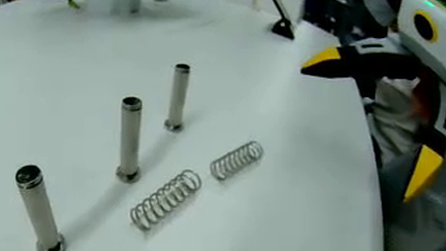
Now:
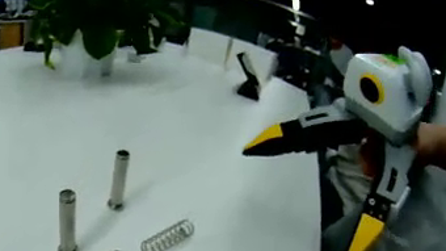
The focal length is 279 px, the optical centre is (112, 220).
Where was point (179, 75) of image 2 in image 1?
[209, 14]
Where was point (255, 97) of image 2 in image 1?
[289, 36]
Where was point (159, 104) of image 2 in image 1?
[196, 36]
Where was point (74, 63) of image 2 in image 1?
[100, 1]
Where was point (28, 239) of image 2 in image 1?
[79, 164]
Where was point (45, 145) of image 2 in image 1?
[83, 73]
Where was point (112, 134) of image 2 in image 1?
[154, 61]
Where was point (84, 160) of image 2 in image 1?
[130, 85]
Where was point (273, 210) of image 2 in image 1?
[329, 142]
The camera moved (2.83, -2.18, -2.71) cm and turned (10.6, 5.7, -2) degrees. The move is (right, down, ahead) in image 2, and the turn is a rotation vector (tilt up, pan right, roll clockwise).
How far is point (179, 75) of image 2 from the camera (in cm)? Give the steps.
Same point in image 1: (209, 14)
Lens distortion: too large to triangulate
Estimated depth ~ 77.3 cm
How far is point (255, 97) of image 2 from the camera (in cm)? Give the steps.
Same point in image 1: (289, 36)
Lens distortion: too large to triangulate
Estimated depth ~ 70.3 cm
